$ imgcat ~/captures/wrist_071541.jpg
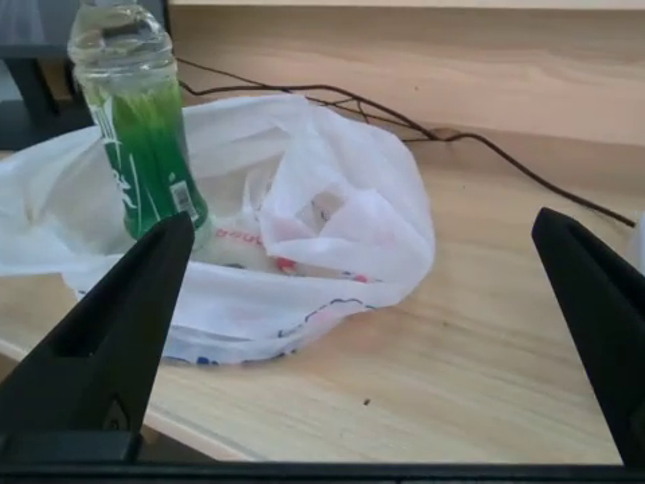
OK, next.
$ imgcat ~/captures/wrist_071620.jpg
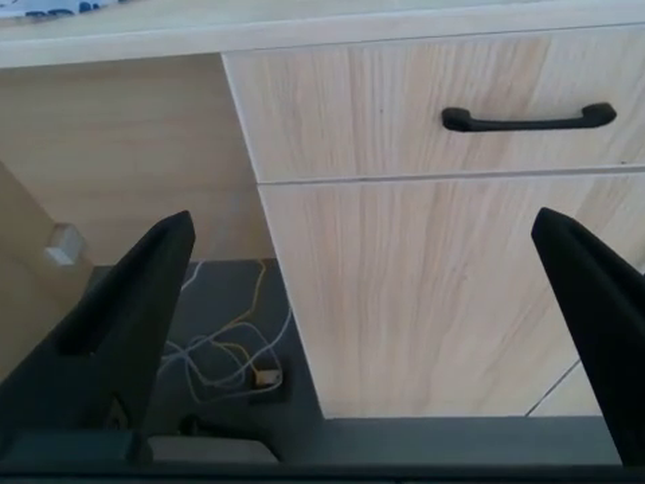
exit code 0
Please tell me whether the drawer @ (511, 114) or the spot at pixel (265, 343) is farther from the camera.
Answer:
The spot at pixel (265, 343)
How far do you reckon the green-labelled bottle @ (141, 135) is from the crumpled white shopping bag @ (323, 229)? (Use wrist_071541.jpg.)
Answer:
Around 14.7 cm
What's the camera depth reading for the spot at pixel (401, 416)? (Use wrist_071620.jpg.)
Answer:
Around 92.9 cm
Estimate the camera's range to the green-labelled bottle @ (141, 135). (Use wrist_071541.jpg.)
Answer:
Around 31.0 cm
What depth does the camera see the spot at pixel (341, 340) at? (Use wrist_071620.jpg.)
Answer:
Around 63.8 cm
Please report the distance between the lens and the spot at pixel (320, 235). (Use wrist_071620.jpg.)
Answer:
Around 45.5 cm
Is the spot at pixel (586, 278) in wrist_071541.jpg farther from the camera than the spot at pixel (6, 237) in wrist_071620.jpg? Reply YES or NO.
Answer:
NO
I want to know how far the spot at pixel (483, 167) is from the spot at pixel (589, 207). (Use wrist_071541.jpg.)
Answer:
Around 11.5 cm
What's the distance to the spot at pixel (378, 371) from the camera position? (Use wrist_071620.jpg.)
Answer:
Around 73.2 cm
